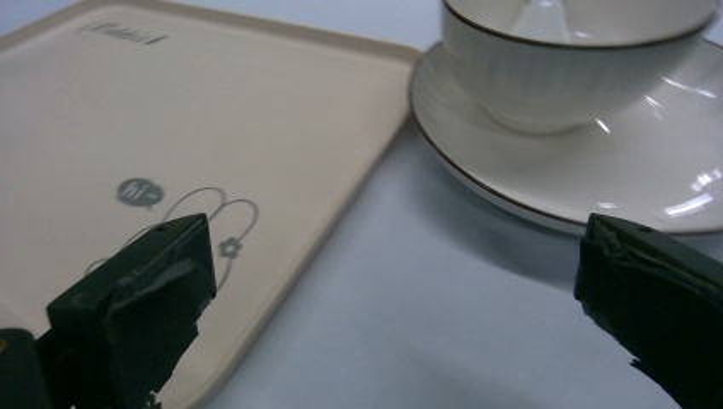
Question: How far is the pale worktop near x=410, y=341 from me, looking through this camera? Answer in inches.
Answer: approximately 5.8 inches

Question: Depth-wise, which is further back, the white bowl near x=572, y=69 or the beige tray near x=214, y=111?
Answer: the beige tray

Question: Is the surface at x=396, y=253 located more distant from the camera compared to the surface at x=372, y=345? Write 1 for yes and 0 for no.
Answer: 1

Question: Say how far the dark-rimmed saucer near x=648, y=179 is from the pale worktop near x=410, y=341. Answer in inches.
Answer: approximately 5.6 inches

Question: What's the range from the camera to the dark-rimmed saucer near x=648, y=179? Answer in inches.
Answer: approximately 7.1 inches

